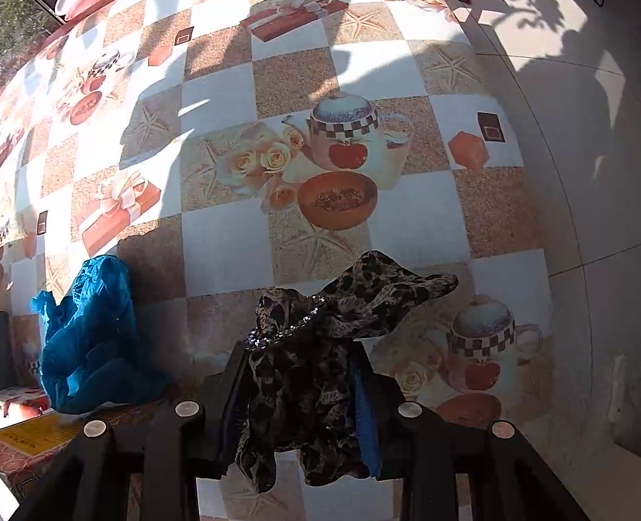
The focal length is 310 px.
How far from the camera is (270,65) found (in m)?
0.223

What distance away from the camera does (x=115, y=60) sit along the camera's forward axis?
247 mm

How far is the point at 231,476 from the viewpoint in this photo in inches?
7.48

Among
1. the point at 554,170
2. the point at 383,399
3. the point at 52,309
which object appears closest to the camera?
the point at 383,399

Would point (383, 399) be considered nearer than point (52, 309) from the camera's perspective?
Yes

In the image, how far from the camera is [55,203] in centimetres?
23.3

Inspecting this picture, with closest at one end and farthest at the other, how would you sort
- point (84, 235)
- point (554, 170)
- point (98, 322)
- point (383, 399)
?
point (383, 399) < point (98, 322) < point (84, 235) < point (554, 170)

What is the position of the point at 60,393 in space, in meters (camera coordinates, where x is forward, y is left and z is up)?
(0.130, 0.158, -0.082)

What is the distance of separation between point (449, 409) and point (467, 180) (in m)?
0.157

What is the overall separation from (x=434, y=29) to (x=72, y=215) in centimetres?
37.8

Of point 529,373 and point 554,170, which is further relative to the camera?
point 554,170

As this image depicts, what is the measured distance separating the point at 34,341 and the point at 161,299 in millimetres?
192

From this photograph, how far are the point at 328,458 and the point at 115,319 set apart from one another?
17.1 centimetres

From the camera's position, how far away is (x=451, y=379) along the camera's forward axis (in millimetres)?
185

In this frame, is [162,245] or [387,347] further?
[162,245]

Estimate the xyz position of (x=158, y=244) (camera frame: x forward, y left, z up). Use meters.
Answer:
(0.215, 0.122, 0.013)

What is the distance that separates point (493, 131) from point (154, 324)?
296 millimetres

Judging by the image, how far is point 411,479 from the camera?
0.053 metres

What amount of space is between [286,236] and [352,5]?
0.233 meters

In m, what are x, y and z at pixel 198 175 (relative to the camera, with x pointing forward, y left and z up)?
(0.218, 0.091, 0.065)

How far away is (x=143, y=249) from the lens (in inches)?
8.52

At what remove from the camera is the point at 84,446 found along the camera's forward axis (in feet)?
0.164

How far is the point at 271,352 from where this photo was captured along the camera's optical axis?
10.2 centimetres
